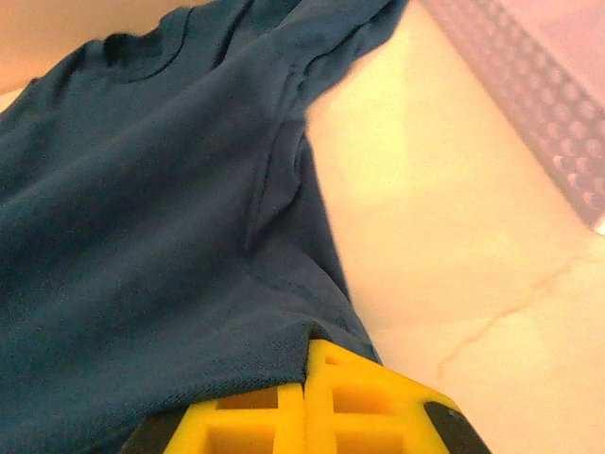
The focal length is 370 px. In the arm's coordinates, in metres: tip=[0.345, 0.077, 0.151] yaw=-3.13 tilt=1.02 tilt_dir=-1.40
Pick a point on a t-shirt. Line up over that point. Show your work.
T-shirt: at (171, 273)
Where the gripper would land: (366, 405)
Gap right in the image ≈ -0.128 m
Gap up in the image ≈ 0.085 m
Image right, in the arm's axes = (cos(yaw), sin(yaw)) = (cos(-3.13), sin(-3.13)) = (-1.000, -0.012)
Image up, in the arm's axes = (-sin(yaw), cos(yaw)) = (0.012, -1.000)
Move = gap right × image right + gap up × image up = -0.128 × (-1.000, -0.012) + 0.085 × (0.012, -1.000) = (0.129, -0.083) m
Target = tip + move = (0.345, 0.077) + (0.129, -0.083) = (0.474, -0.006) m
Distance to move = √(0.129² + (-0.083)²) = 0.153 m
Lined up already (within 0.02 m)? 0.153 ≥ 0.02, so no
